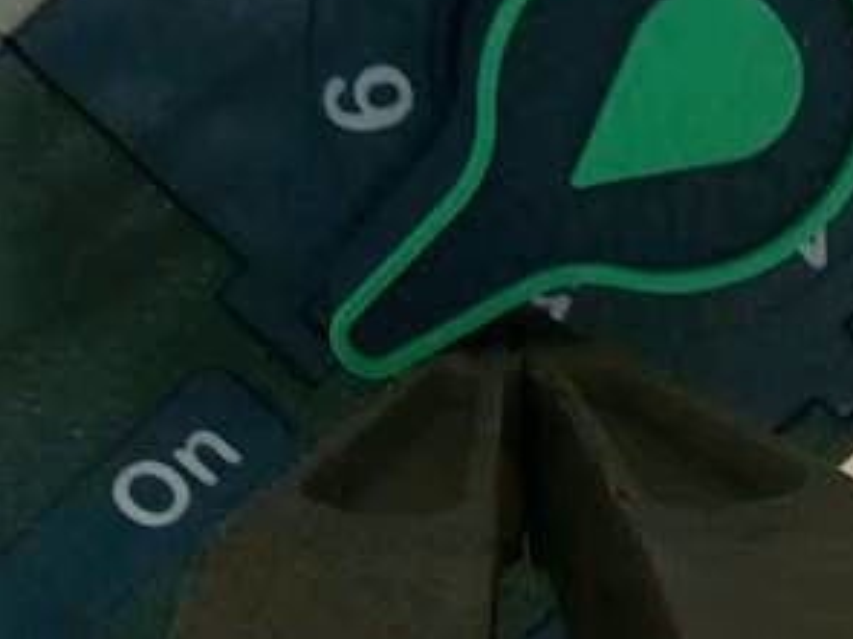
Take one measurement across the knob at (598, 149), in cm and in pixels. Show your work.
Real size ≈ 3.8 cm
Endpoints: (476, 95), (807, 242)
Size in the image = √((807 - 476)² + (242 - 95)²) = 362 px
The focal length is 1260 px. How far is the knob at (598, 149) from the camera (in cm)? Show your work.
Distance from the camera = focal length × real size / size in the image = 1260 × 3.8 / 362 = 13.2 cm
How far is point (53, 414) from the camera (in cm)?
15.3
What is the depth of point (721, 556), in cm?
8.0
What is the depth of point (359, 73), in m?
0.144
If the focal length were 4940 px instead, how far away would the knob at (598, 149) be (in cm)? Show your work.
Distance from the camera = focal length × real size / size in the image = 4940 × 3.8 / 362 = 51.9 cm
